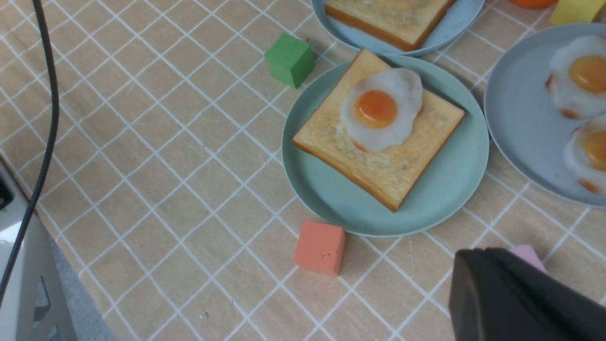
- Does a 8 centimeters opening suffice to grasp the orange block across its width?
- yes
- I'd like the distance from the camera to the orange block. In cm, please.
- approximately 34.8 centimeters
